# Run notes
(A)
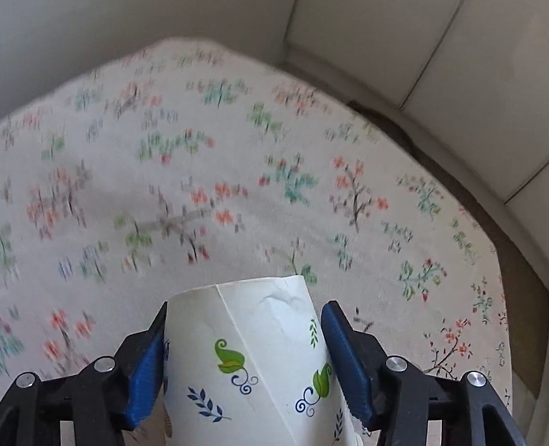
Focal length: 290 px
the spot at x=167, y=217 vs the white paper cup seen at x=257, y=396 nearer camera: the white paper cup seen at x=257, y=396
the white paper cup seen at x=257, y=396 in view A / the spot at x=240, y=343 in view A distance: 17 mm
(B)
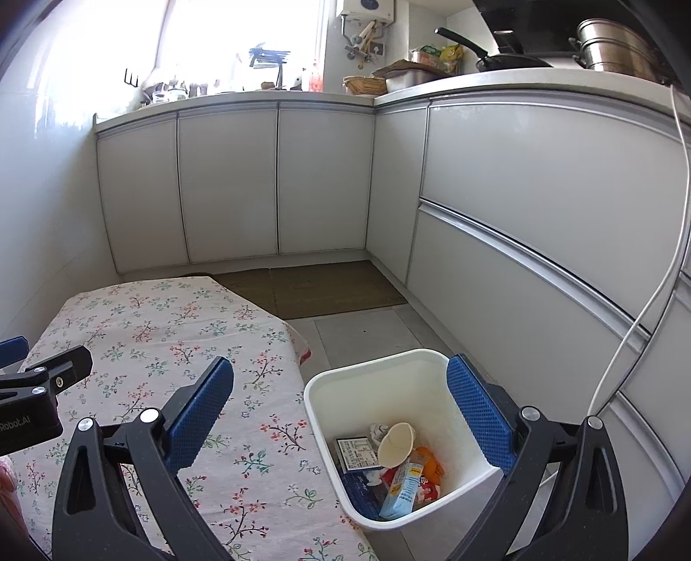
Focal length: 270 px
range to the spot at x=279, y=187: 994 mm
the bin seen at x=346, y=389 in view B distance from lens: 364 mm
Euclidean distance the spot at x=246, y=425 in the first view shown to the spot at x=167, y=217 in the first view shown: 132 mm
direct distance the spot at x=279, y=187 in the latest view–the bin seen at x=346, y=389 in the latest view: 869 mm
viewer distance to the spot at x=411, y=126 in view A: 731 mm
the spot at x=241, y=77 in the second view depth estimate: 1014 mm
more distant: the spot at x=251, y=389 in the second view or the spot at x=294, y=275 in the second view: the spot at x=294, y=275 in the second view
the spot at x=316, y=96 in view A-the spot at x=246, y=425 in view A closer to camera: the spot at x=246, y=425 in view A
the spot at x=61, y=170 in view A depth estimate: 169 mm
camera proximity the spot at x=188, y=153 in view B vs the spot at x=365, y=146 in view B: the spot at x=188, y=153 in view B
